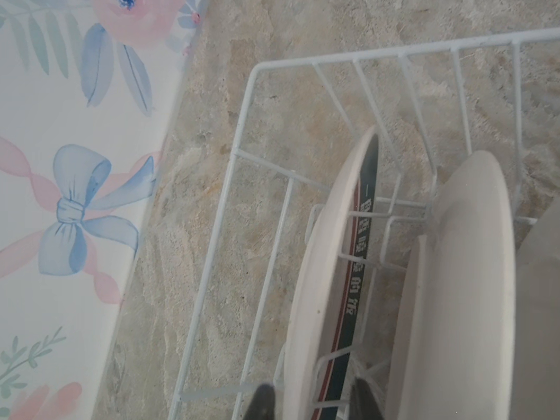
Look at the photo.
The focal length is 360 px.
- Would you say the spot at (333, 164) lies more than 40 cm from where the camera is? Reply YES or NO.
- NO.
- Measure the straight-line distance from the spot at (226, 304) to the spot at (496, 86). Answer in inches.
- It's about 11.6 in.
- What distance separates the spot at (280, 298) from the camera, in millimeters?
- I'd estimate 325 mm.
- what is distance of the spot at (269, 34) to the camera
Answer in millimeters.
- That's 400 mm.
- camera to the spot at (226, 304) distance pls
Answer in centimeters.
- 36.3 cm from the camera.
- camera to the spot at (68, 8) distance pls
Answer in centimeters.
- 40.5 cm.
